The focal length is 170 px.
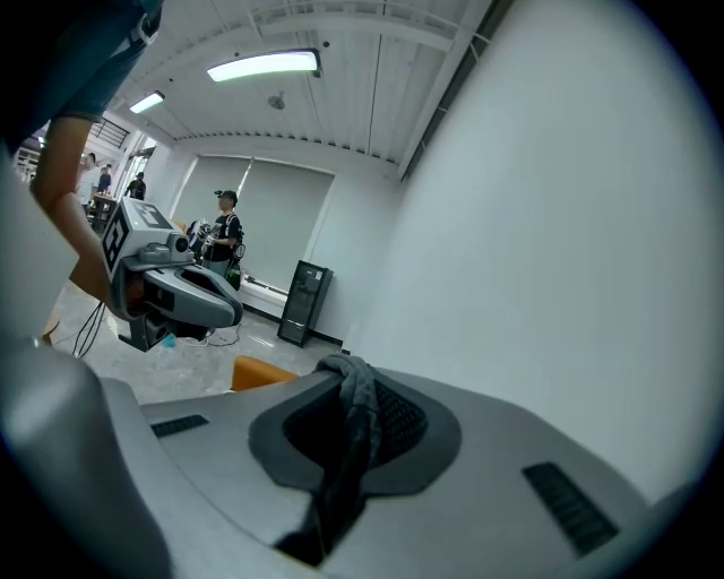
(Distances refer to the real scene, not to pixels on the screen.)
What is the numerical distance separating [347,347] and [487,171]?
2.27 metres

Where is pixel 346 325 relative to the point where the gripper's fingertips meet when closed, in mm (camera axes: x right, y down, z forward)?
(-233, 523, 2292)

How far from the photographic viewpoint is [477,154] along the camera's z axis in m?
0.47

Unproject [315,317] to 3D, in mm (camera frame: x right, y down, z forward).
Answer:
(-637, 425, 2177)

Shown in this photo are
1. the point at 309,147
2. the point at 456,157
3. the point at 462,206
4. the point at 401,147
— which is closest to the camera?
the point at 462,206

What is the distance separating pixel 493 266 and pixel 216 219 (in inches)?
96.49

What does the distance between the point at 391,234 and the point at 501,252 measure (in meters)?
2.14

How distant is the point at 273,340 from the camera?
75.17 inches

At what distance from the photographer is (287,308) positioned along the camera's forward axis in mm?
2015

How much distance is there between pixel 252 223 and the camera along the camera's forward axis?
8.179 feet

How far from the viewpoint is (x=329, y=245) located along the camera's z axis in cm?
238.2

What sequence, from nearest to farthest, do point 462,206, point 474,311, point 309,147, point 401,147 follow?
point 474,311
point 462,206
point 401,147
point 309,147

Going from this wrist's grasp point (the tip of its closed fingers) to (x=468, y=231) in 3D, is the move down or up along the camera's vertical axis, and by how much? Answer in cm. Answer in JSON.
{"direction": "up", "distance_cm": 21.9}

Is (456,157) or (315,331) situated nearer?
(456,157)

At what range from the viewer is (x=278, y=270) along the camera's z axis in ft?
8.32

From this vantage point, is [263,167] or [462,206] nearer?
[462,206]

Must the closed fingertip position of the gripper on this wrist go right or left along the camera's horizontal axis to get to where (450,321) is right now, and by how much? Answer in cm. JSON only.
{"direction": "right", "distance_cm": 24.9}

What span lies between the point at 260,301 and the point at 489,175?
9.614 feet

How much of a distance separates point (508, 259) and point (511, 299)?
0.282 ft

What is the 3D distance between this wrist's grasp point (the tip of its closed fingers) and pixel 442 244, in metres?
0.66

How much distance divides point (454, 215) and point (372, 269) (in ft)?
5.89

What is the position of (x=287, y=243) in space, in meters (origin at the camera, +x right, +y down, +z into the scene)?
(-1.182, -0.648, 2.502)

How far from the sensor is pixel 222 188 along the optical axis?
95.66 inches

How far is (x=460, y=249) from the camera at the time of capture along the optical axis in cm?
48.9

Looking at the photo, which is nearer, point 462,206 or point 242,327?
point 462,206

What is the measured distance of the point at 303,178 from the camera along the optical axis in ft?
8.05

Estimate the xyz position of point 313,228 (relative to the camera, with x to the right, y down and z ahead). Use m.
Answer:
(-0.727, -0.824, 2.384)
